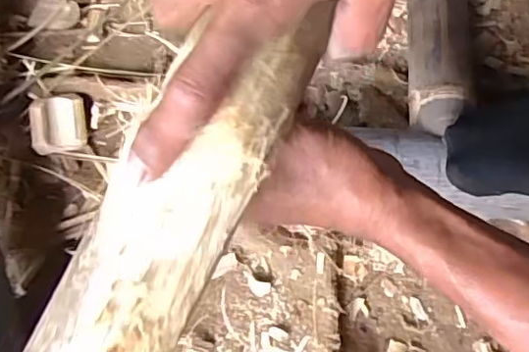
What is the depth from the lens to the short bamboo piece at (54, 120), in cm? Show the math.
Edges: (59, 95), (59, 154)
Actual size parallel to the image plane ≈ 5.8 cm
Size in pixels = 154 - 95 = 59 px
Focal length ≈ 570 px
Depth = focal length * actual size / size in pixels = 570 * 5.8 / 59 = 56.0 cm
